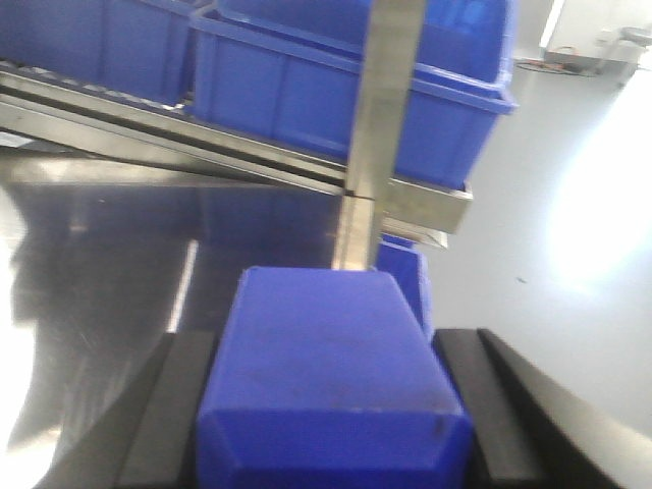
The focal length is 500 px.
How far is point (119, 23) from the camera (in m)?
0.75
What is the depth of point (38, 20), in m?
0.75
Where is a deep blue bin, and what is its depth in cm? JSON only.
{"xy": [329, 392], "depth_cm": 7.9}
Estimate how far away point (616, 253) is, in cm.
220.5
